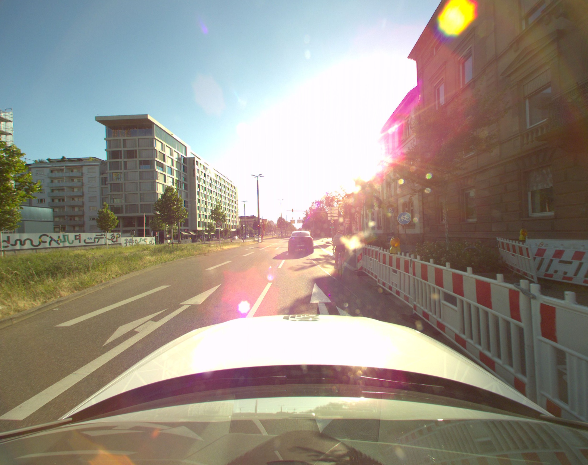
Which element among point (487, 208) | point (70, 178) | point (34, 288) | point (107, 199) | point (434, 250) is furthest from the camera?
point (70, 178)

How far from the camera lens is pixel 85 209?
67.1 m

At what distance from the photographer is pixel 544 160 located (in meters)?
8.43

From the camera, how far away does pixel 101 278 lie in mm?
6882

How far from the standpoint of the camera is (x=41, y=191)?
8639 mm

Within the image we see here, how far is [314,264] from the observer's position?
35.4ft

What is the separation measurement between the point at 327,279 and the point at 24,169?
1136 centimetres

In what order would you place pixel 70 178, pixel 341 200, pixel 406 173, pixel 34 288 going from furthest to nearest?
pixel 70 178
pixel 341 200
pixel 406 173
pixel 34 288

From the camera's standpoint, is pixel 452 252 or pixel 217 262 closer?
pixel 452 252

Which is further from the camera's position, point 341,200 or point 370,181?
point 341,200

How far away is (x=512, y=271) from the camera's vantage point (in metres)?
6.71

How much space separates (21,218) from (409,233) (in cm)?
3475

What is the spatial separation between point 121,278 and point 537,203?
58.1 feet

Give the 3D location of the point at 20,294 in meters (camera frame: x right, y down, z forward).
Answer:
(-6.65, 1.50, 5.26)

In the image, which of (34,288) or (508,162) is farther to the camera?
(508,162)

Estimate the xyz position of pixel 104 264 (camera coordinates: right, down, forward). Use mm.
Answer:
(-7326, 1245, 8305)

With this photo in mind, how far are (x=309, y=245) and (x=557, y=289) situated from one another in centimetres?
1241

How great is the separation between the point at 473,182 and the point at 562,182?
414 centimetres

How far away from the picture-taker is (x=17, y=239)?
28.5 m

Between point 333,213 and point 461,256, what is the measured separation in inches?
1222

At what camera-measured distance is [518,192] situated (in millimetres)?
9478

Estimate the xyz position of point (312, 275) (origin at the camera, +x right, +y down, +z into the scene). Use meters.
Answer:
(0.52, 1.56, 7.96)

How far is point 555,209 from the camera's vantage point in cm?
810
